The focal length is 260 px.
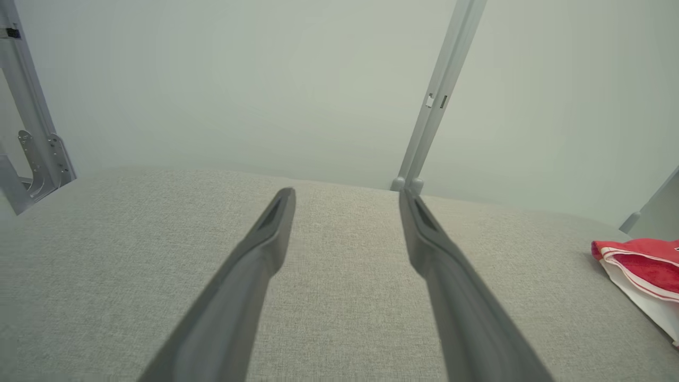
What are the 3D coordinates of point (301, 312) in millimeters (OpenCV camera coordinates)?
(-35, 120, 238)

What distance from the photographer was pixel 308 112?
0.59 meters

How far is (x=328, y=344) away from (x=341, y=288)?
57mm

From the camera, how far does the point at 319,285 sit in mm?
265

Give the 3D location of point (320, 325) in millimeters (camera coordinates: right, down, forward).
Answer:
(-17, 129, 231)

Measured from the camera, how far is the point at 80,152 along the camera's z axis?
0.62 meters

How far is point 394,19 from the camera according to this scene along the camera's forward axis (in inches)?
19.20

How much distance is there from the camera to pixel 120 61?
0.50 meters

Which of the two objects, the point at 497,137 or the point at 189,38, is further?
the point at 497,137

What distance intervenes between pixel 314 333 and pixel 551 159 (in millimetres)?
824

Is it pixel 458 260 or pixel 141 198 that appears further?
pixel 141 198

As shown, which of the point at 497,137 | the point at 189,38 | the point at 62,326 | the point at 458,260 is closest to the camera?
the point at 458,260

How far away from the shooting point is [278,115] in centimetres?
58.9

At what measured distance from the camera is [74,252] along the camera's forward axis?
0.25 m

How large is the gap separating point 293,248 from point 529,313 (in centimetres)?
27.6

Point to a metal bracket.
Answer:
[37,159]

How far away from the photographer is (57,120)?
567 millimetres

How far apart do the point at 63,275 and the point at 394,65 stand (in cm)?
58.6
